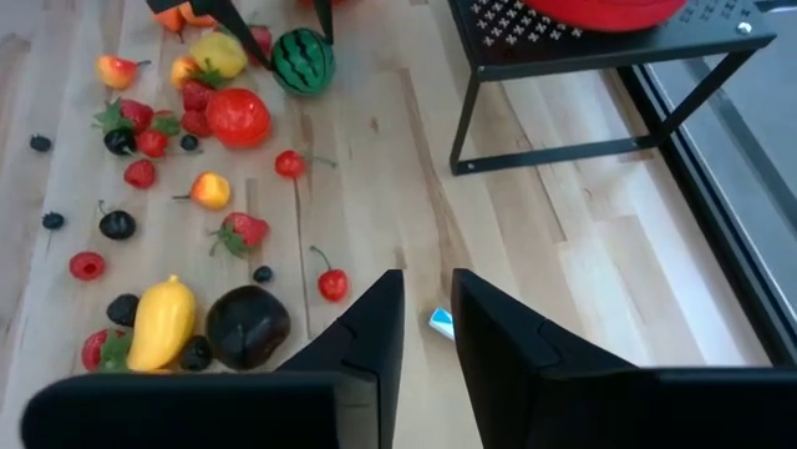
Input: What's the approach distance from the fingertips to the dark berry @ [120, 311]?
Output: 163 mm.
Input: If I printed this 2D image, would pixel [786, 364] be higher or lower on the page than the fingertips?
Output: Lower.
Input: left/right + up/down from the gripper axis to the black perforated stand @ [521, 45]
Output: 72 mm right and 72 mm up.
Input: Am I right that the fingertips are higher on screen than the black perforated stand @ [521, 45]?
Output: No.
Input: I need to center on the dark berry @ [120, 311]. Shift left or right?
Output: Left.
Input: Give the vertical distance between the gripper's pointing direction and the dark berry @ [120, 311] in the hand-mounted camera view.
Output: 111 mm down.
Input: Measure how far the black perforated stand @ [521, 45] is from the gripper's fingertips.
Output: 220 mm.
